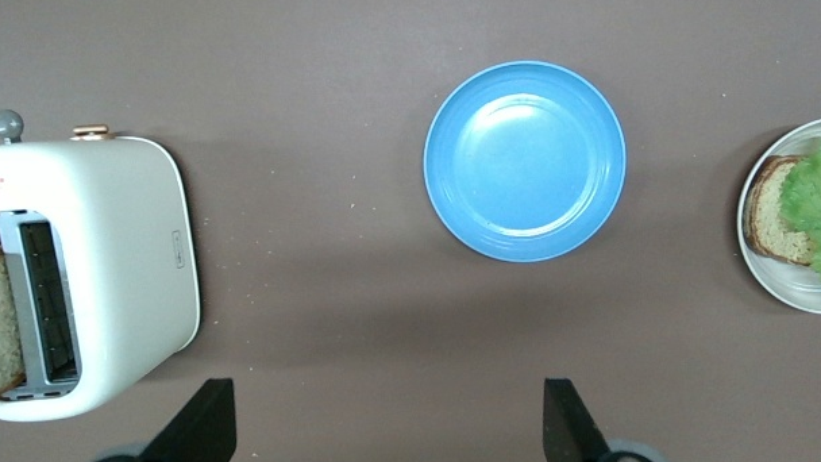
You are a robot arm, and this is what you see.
The gripper needs to line up with the blue plate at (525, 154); what side-to-side move does that take (centimeters)?

right: 11.3

The gripper needs to line up with the toaster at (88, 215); what side-to-side move does that take (centimeters)?

left: 25.0

How far is it, along the gripper's heading, from the fingertips to the toaster (centimeters)?

24.0

